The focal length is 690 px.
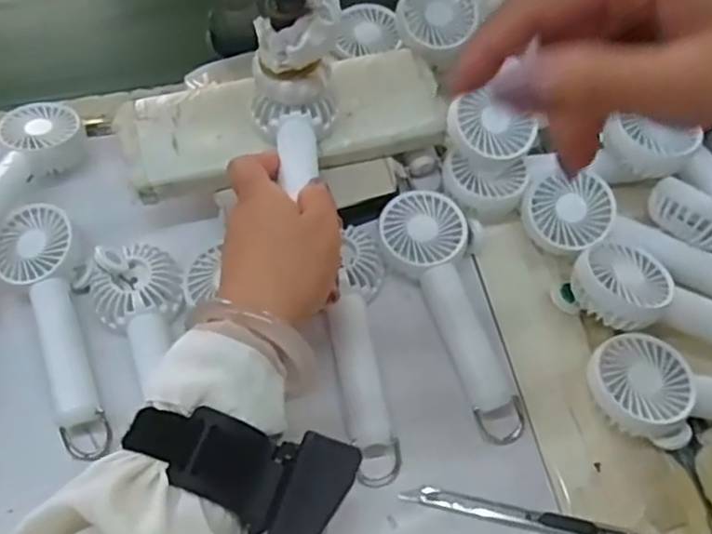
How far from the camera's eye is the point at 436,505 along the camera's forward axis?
0.391 m

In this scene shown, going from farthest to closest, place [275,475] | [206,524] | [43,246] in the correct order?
1. [43,246]
2. [275,475]
3. [206,524]

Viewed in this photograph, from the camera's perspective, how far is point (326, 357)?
16.84 inches

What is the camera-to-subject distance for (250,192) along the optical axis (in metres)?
0.382

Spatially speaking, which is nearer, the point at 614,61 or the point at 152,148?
the point at 614,61

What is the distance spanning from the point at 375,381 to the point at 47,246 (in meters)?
0.223

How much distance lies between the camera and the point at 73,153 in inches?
19.23

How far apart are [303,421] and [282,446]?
0.092 meters

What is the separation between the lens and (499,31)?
23.6cm

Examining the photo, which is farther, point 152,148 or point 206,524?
point 152,148

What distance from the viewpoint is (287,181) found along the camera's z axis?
421 mm

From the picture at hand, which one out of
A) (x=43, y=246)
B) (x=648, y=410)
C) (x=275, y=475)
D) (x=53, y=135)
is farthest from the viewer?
(x=53, y=135)

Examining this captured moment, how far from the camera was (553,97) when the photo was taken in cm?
21.3

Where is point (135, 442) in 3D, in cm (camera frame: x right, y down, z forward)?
(-9.8, 7.8, 30.3)

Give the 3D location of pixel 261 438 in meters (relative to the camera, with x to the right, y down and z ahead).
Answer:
(-0.043, 0.077, 0.308)

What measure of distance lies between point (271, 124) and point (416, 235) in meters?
0.118

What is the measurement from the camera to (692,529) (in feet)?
1.289

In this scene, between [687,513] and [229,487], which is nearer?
[229,487]

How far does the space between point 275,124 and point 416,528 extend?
25.7cm

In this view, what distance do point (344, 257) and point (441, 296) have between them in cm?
6.6

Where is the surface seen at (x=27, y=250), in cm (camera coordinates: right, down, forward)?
(-21.0, -1.0, 43.4)

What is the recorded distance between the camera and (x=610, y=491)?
1.315 feet

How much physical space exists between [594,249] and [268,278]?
0.216 meters
